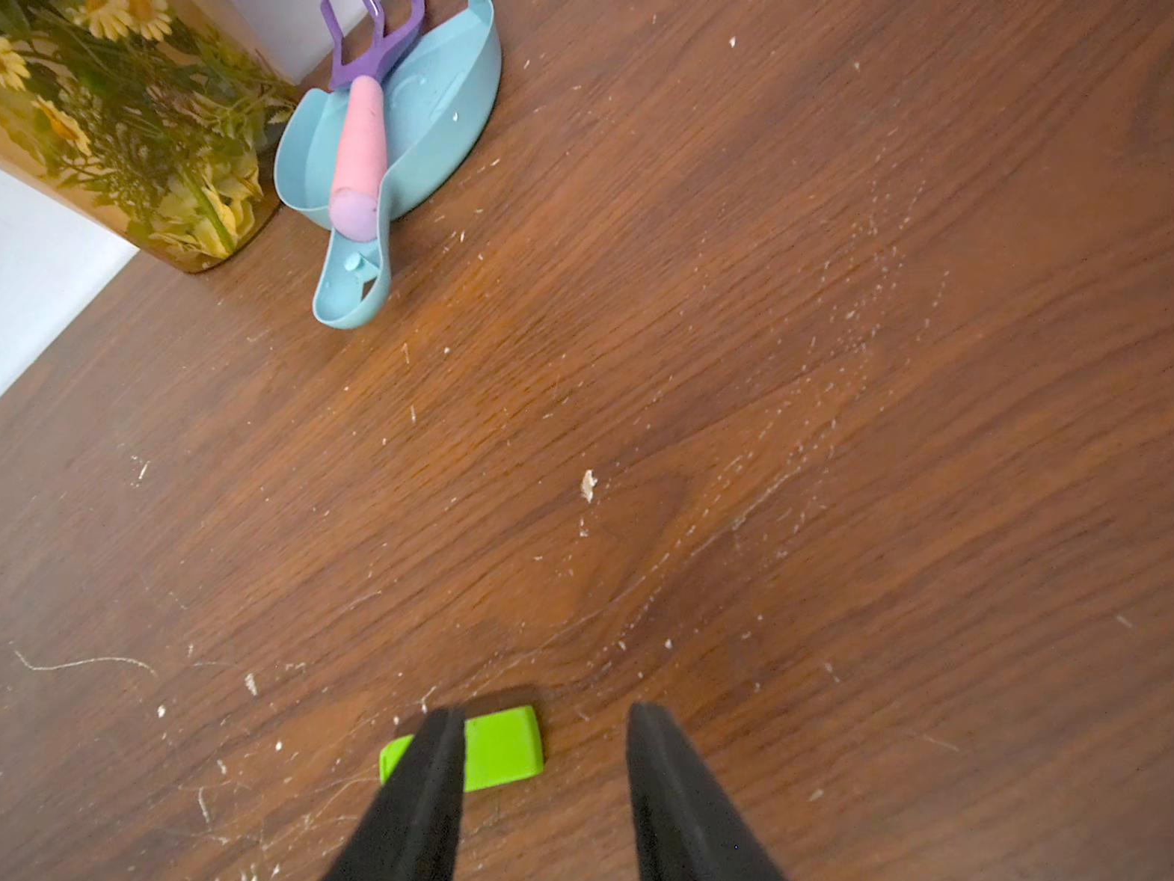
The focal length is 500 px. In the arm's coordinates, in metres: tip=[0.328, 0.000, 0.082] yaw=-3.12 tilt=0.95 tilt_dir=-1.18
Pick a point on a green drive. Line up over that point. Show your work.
Green drive: pixel (502, 746)
Going straight down, the gripper lands at: (629, 716)
Gap right in the picture: about -0.039 m
Gap up in the picture: about -0.009 m
Picture right, in the arm's axes = (cos(yaw), sin(yaw)) = (cos(-3.12), sin(-3.12)) = (-1.000, -0.022)
Picture up, in the arm's axes = (-sin(yaw), cos(yaw)) = (0.022, -1.000)
Move = gap right * picture right + gap up * picture up = -0.039 * (-1.000, -0.022) + (-0.009) * (0.022, -1.000) = (0.039, 0.010) m
New position = tip + move = (0.328, 0.000) + (0.039, 0.010) = (0.367, 0.010) m
Length of the move = sqrt(0.039^2 + 0.010^2) = 0.040 m
Lined up to begin with (within 0.02 m)? 0.040 >= 0.02, so no
